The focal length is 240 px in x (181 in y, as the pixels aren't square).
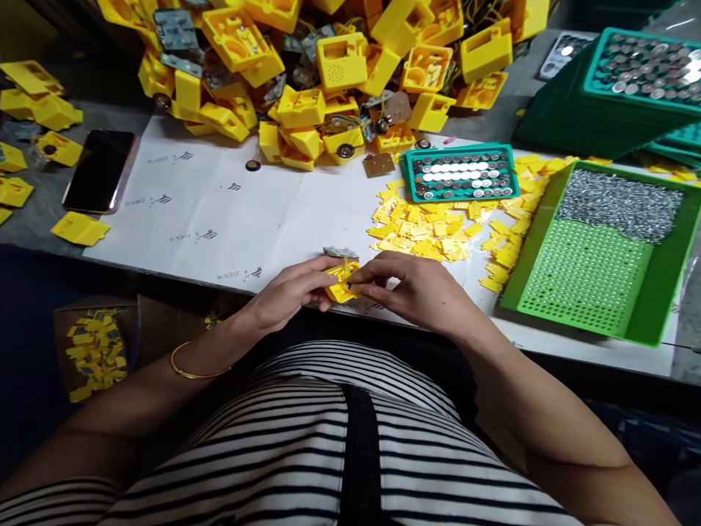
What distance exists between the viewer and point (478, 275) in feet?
1.01

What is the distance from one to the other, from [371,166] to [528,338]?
0.34m

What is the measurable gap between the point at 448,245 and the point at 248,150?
0.32 metres

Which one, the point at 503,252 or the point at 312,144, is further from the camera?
the point at 503,252

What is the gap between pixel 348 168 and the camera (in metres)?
0.32

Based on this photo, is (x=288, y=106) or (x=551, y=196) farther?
(x=551, y=196)

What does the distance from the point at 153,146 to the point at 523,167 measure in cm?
50.6

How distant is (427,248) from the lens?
304 mm

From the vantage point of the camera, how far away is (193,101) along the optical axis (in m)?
0.25

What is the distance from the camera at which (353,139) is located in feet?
0.88

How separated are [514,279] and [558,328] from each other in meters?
0.09

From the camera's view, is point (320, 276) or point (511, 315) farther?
point (511, 315)

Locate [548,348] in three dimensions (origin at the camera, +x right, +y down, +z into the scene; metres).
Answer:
(0.235, 0.134, 0.299)

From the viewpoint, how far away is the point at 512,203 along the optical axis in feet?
1.02

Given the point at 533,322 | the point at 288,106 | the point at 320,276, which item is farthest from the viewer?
the point at 533,322

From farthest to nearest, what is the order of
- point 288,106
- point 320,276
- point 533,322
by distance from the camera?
point 533,322
point 288,106
point 320,276

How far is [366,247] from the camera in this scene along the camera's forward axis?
1.006 feet

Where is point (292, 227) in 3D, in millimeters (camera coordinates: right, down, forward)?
(-79, -63, 309)

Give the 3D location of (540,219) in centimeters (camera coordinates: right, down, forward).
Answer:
(22.6, -7.0, 30.1)

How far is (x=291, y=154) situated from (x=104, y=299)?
3.311ft

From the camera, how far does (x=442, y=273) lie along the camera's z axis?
0.20m

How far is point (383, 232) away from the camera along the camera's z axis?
306 mm

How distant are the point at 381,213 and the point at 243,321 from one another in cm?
23.0
